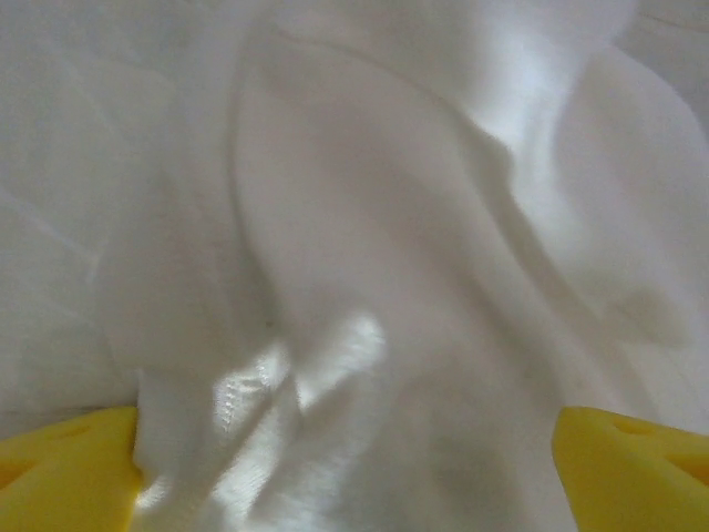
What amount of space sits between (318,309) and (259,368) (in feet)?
0.061

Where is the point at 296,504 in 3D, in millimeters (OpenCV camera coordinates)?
(-12, 57, 103)

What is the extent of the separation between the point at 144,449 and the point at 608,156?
0.455 ft

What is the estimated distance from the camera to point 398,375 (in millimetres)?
107

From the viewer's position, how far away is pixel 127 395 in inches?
3.58

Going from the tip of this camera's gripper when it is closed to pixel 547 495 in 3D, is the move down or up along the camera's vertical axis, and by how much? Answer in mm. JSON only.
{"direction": "down", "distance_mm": 30}

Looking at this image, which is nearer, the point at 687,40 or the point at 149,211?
the point at 149,211

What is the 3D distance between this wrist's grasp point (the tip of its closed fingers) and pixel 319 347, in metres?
0.020

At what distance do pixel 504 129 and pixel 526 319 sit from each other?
5.1 cm

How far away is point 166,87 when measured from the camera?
0.288 feet

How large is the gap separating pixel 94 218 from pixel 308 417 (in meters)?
0.063

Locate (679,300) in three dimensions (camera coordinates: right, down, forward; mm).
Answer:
(102, 10, 132)

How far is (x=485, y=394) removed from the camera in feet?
0.381

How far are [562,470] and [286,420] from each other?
6.1 cm

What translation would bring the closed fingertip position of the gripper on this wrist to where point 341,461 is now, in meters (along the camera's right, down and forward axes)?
(-0.002, 0.012, 0.013)

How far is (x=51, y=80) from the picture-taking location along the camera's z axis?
0.270 feet

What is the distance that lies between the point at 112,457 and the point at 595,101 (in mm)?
143

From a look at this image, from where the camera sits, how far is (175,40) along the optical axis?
0.088 m

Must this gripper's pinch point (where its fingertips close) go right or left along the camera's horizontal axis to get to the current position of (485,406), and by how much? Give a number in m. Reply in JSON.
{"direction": "right", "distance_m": 0.036}

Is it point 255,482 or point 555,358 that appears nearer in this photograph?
point 255,482

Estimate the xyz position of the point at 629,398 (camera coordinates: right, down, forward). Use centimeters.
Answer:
(8.3, 3.8, 12.7)

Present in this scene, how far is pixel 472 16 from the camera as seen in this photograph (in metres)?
0.105

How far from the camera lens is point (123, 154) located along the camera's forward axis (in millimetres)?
87

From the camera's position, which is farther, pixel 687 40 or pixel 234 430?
pixel 687 40

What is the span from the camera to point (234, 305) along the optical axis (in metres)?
0.096
